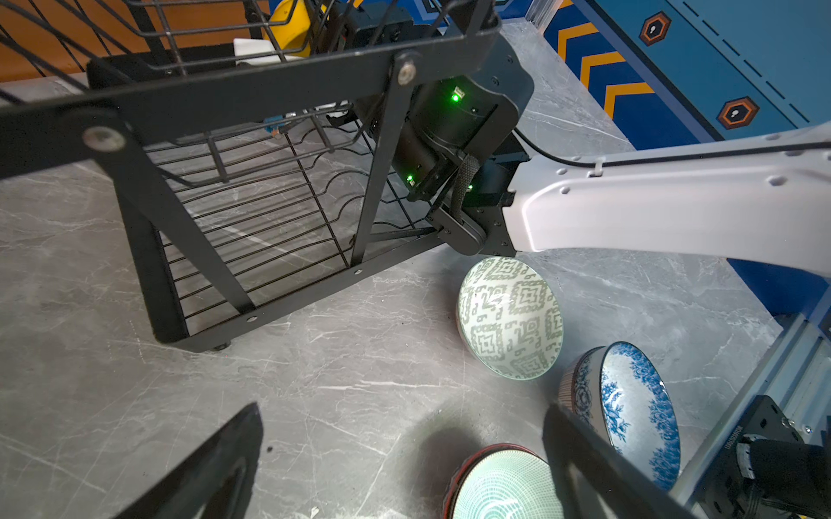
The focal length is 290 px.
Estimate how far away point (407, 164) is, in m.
0.25
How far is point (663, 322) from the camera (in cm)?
41.7
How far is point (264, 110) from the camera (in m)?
0.09
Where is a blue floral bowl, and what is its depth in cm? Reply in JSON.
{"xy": [613, 390], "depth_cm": 32.2}
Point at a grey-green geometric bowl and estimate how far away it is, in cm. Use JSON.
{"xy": [509, 319], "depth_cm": 35.3}
